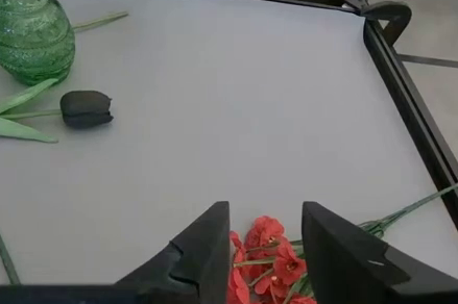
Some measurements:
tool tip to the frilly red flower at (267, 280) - 0.169 m
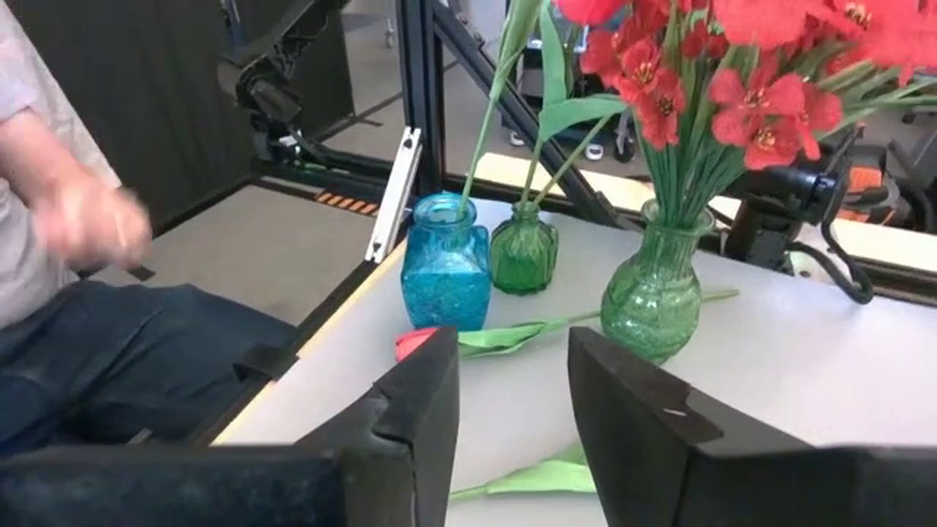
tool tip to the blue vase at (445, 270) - 0.239 m
